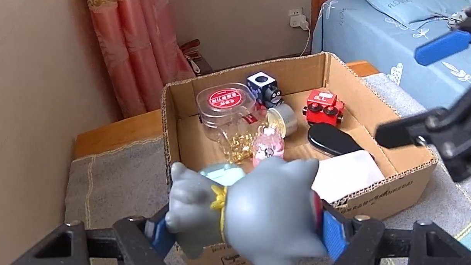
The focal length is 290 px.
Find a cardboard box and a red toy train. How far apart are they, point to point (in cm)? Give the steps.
Cardboard box: pixel (359, 122), depth ≈ 37.4 cm
Red toy train: pixel (322, 107), depth ≈ 36.1 cm
Gap in the image plane ≈ 5.9 cm
Depth gap = 37.4 - 36.1 = 1.3 cm
Total distance = √(gap in the image plane² + depth gap²) = √(5.9² + 1.3²) = 6.0 cm
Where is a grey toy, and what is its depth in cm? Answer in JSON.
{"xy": [269, 215], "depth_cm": 11.3}
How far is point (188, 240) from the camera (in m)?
0.117
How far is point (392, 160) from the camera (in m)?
0.311
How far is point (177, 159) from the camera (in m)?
0.320
